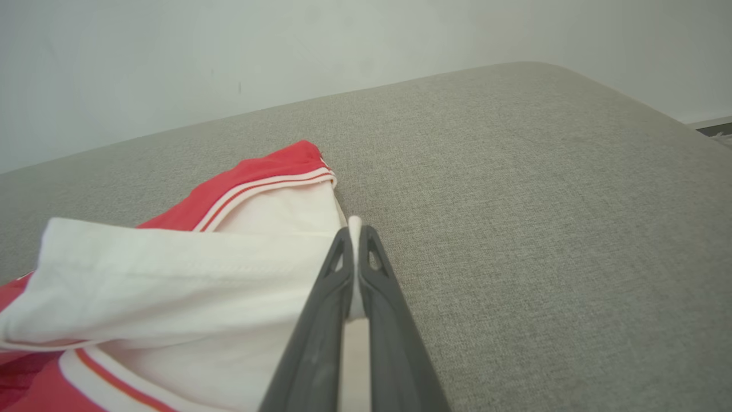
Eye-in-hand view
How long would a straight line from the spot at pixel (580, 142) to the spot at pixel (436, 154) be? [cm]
It's about 10.9 centimeters.
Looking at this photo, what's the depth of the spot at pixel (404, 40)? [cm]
Depth: 47.7 centimeters.
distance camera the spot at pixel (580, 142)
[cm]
Roughly 20.9 centimeters.
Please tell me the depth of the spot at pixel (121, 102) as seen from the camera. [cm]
48.5 centimeters or so.
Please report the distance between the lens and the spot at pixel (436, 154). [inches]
Maybe 8.5 inches.
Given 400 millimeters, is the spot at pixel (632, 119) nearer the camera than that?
Yes
